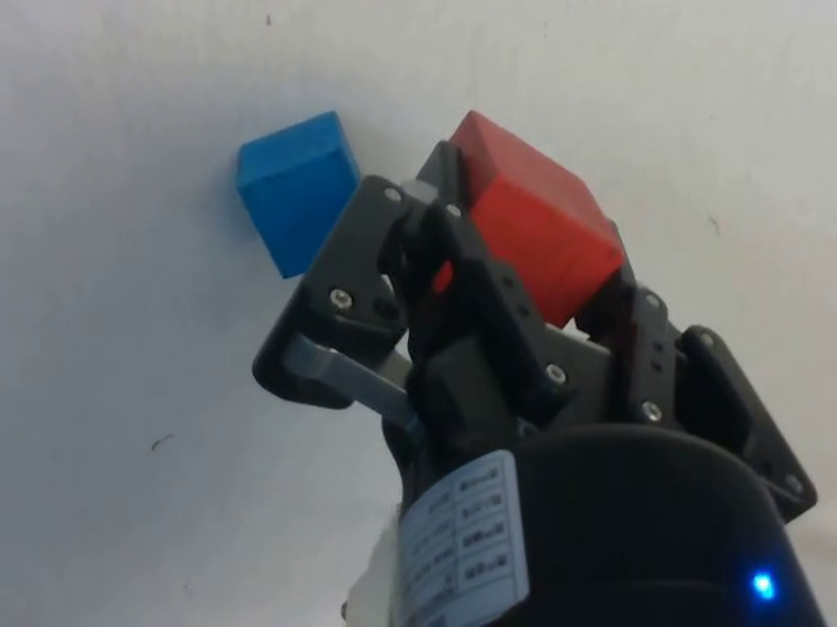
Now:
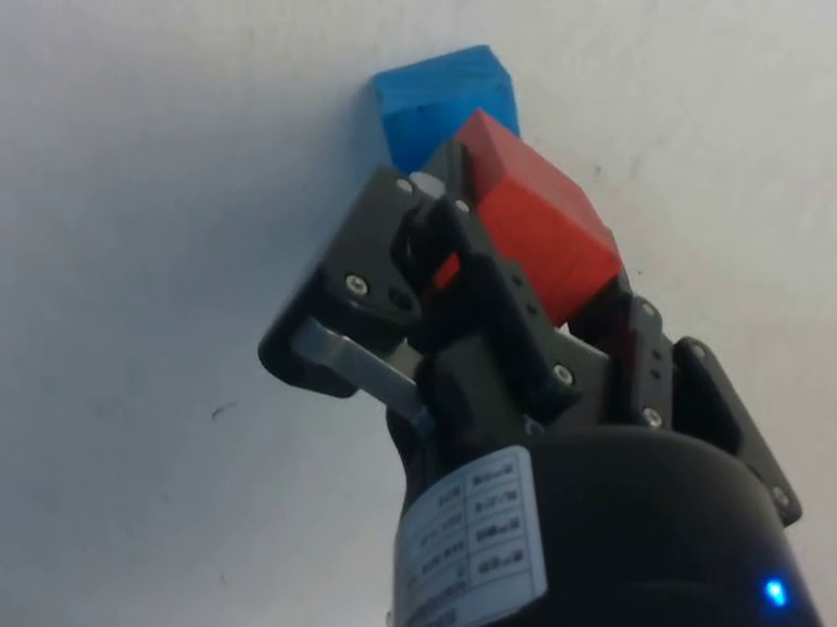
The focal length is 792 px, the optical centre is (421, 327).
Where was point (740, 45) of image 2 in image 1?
[578, 93]
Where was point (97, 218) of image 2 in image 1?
[30, 302]
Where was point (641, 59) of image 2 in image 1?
[490, 116]
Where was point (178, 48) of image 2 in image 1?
[77, 153]
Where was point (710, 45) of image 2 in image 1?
[550, 96]
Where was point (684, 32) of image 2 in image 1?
[524, 88]
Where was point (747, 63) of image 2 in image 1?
[587, 108]
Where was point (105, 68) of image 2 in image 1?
[17, 176]
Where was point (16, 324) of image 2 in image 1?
out of view
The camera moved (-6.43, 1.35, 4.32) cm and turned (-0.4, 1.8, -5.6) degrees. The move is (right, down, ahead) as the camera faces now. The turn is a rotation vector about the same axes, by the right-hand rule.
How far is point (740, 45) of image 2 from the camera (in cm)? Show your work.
In image 1: (578, 93)
Lens distortion: small
Corrected for the turn = (578, 93) rotated by (0.4, -1.8, 5.6) degrees = (575, 104)
Shift in x = 575 - 740 = -165 px
Pixels from centre = 575 - 421 = 154 px
Depth = (focal length * move right - pixels from centre * move ahead) / shift = (792 * (-6.43) - 154 * 4.32) / (-165) = (-5092.56 - 665.28) / (-165) = -5757.84 / (-165) = 34.9 cm
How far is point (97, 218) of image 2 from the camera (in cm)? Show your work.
In image 1: (30, 302)
Lens distortion: small
Corrected for the turn = (30, 302) rotated by (0.4, -1.8, 5.6) degrees = (3, 256)
Shift in x = 3 - 97 = -94 px
Pixels from centre = 3 - 421 = -418 px
Depth = (focal length * move right - pixels from centre * move ahead) / shift = (792 * (-6.43) - (-418) * 4.32) / (-94) = (-5092.56 - (-1805.76)) / (-94) = -3286.8 / (-94) = 35.0 cm
